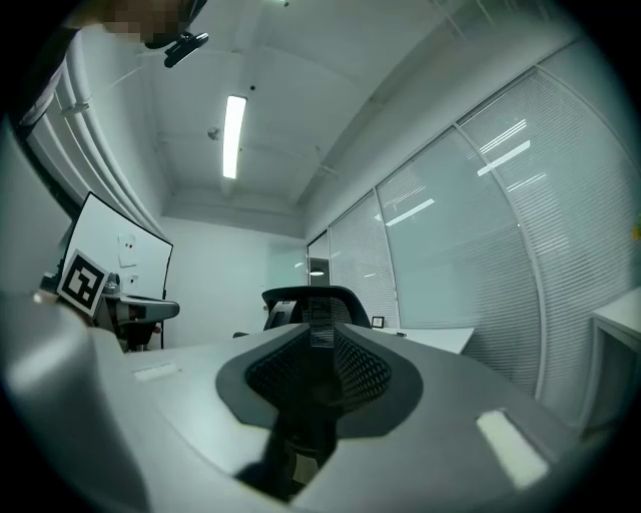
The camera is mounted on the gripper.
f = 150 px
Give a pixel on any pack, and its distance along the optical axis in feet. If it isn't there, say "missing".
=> missing
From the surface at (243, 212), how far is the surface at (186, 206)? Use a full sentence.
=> The vector from the surface at (243, 212) to the surface at (186, 206) has a length of 3.9 feet.
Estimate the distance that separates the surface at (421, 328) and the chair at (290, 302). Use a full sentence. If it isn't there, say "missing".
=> The actual distance between the surface at (421, 328) and the chair at (290, 302) is close to 4.1 feet.
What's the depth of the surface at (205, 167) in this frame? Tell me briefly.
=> The depth of the surface at (205, 167) is 7.0 feet.
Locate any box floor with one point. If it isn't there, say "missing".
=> missing
